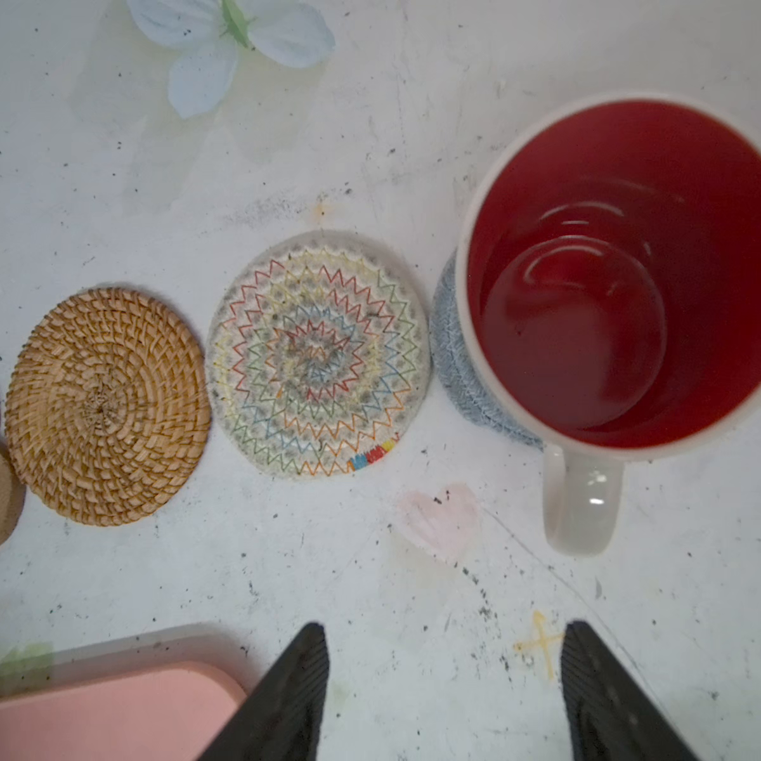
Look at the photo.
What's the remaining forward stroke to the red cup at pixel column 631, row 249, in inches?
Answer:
around 4.5 in
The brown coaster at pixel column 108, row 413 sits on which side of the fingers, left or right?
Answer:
left
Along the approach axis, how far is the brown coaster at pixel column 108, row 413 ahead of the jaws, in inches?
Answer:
around 4.7 in
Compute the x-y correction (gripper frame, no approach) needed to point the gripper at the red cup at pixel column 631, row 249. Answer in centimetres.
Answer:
7.7 cm to the right and 6.2 cm up
